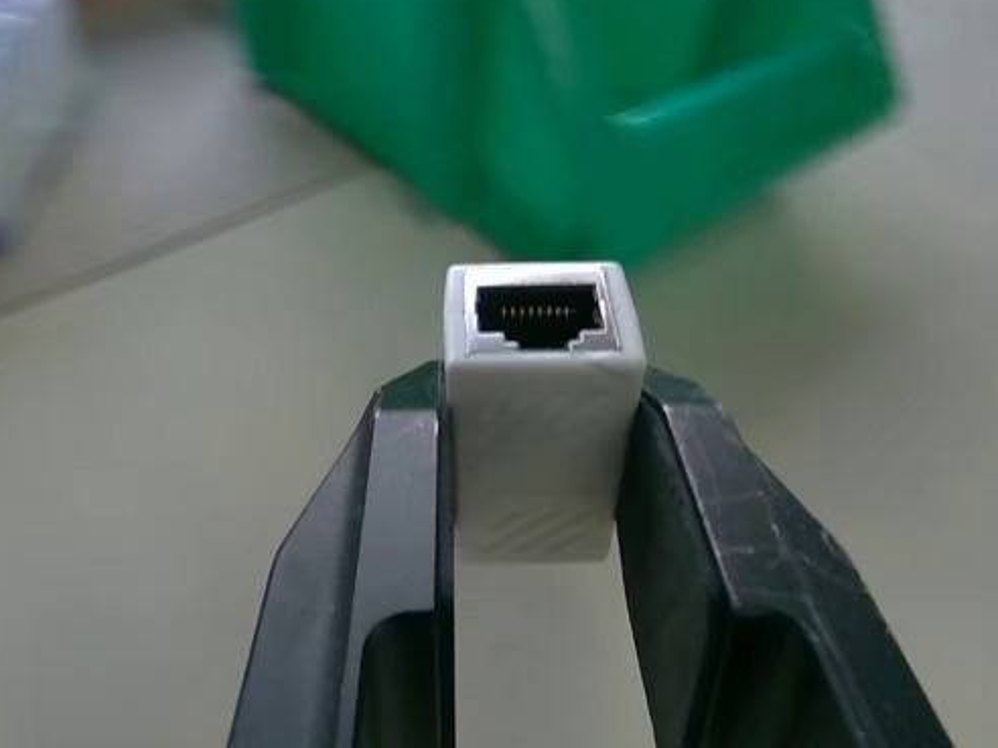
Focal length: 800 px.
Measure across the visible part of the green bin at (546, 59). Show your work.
Real size ≈ 17.8 cm
Endpoints: (254, 59), (887, 59)
Size in the image = 887 - 254 = 633 px
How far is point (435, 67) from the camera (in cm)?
18.2
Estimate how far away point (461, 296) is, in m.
0.09
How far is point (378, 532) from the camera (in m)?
0.07
